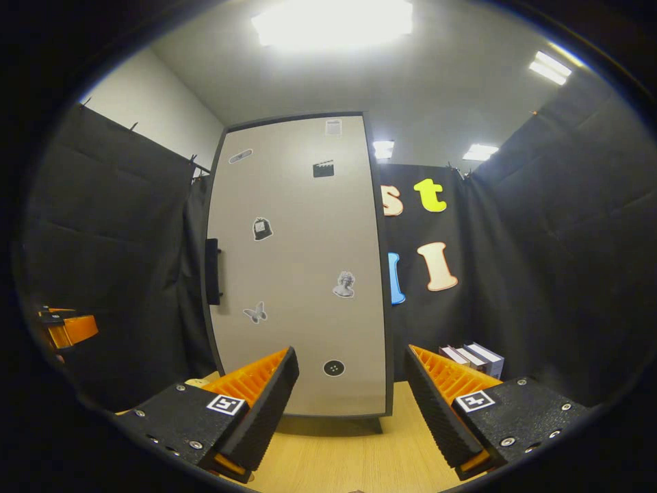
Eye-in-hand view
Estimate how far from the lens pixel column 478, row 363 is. 15.1 in or so.
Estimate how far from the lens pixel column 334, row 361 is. 14.8 in or so.
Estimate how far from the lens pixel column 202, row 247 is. 15.8 in or so.
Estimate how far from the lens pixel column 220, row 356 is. 15.3 in or so.
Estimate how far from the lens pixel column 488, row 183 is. 31.1 in or so.
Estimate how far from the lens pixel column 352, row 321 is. 15.0 in or so.
